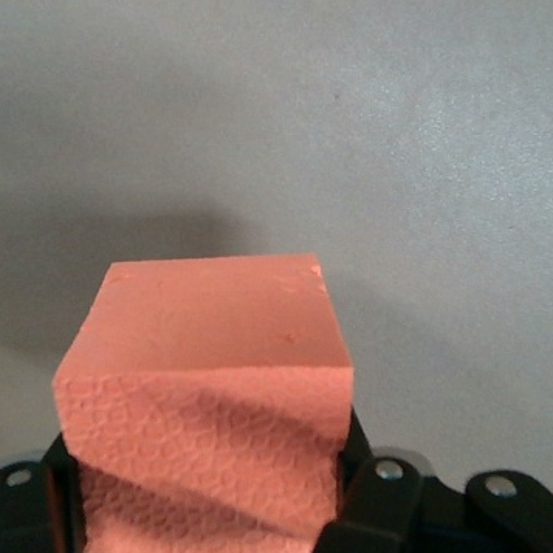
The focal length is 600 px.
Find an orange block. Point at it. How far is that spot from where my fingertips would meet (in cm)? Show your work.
Where the fingertips would meet: at (218, 411), depth ≈ 16.4 cm
Orange block: at (203, 380), depth ≈ 11.9 cm
Ahead = object depth − fingertip depth = 11.9 − 16.4 = -4.5 cm
Right of the fingertips ≈ 0.0 cm
Down from the fingertips ≈ -2.2 cm
Distance = √(ahead² + right² + down²) = √((-4.5)² + 0.0² + (-2.2)²) = 5.0 cm
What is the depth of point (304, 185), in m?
0.223
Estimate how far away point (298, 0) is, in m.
0.213
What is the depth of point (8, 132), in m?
0.218
